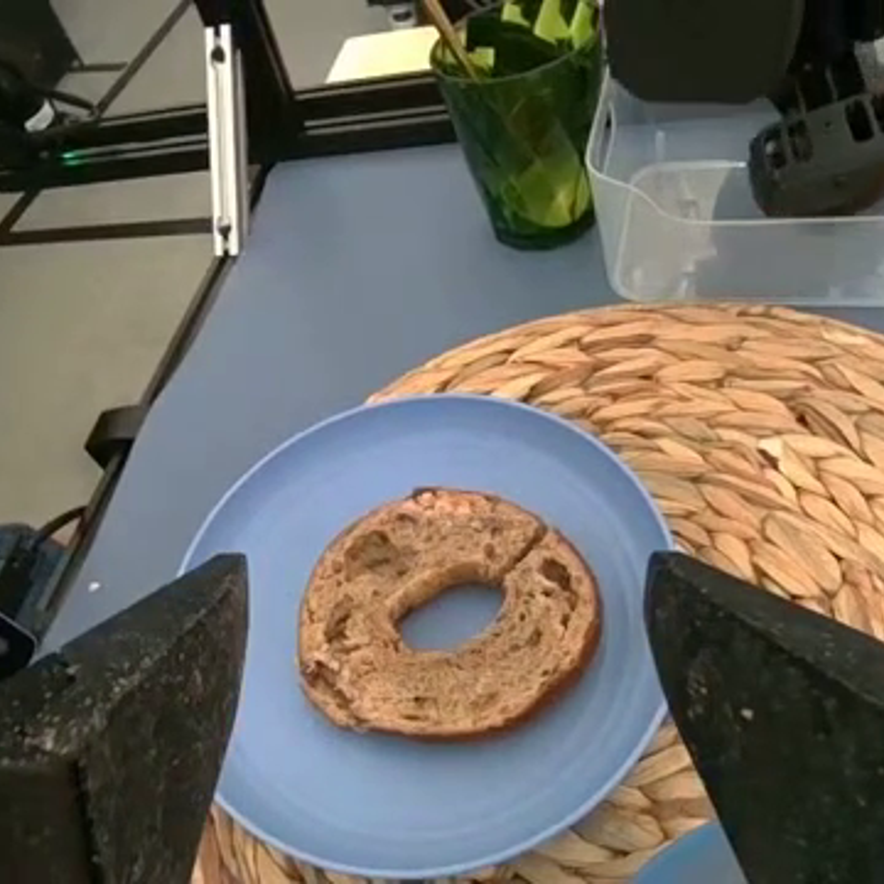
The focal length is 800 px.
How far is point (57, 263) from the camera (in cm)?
220.7
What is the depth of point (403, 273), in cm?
48.2
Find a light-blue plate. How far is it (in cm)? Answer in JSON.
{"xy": [266, 553], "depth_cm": 34.2}
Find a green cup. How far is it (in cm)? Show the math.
Position in the image: (524, 124)
Edges: (453, 125), (590, 125)
Apparent size = 590 - 453 = 137 px
True size: about 7.1 cm
Distance from the camera = focal length * true size / apparent size = 800 * 7.1 / 137 = 41.5 cm
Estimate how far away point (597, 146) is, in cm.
39.5
